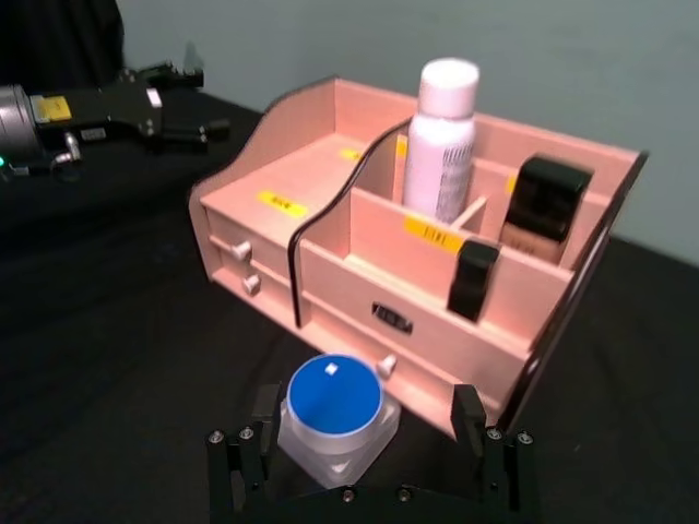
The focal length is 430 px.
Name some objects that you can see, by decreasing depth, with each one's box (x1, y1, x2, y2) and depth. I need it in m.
1. pink desktop organizer: [190, 79, 647, 434], 0.294 m
2. jar with blue lid: [280, 355, 400, 488], 0.230 m

